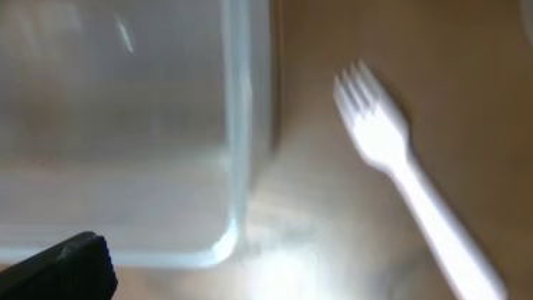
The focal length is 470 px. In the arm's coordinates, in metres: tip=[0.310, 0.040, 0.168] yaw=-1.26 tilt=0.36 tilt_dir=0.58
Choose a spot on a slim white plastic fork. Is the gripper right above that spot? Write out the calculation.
Slim white plastic fork: at (372, 117)
Where the gripper would land: (359, 143)
Offset right in the image ≈ 0.007 m
Offset up in the image ≈ 0.015 m
Image right, in the arm's axes = (cos(yaw), sin(yaw)) = (cos(-1.26), sin(-1.26)) = (0.306, -0.952)
Image up, in the arm's axes = (-sin(yaw), cos(yaw)) = (0.952, 0.306)
Move = offset right × image right + offset up × image up = 0.007 × (0.306, -0.952) + 0.015 × (0.952, 0.306) = (0.016, -0.002) m
Goal = tip + move = (0.310, 0.040) + (0.016, -0.002) = (0.326, 0.038) m
Length of the move = √(0.016² + (-0.002)²) = 0.016 m
Lined up (within 0.02 m)? 0.016 < 0.02, so yes
